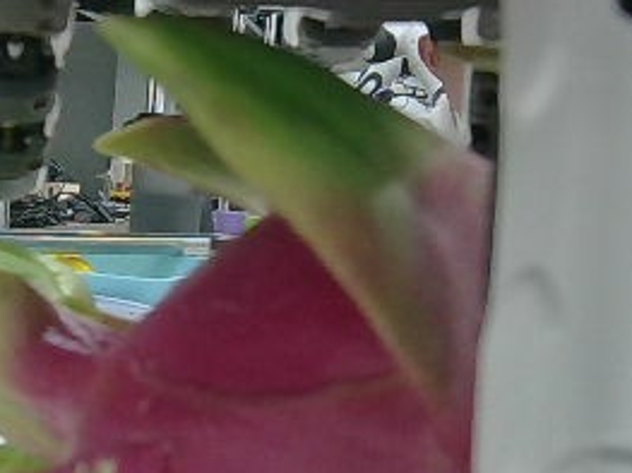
Measured from the camera, the spot at [44, 392] is 5.4 inches away.
The image puts the spot at [503, 138] at a depth of 2.9 inches.
From the viewpoint of this photo, the spot at [318, 330] is 4.2 inches away.
The spot at [287, 409] sits 4.1 inches from the camera.
In the comparison between the spot at [527, 49] and the spot at [63, 370], the closer to the camera is the spot at [527, 49].
The spot at [8, 102] is at a depth of 6.1 inches.
The distance separating the spot at [503, 138] and the spot at [318, 330] is roughly 1.5 inches.
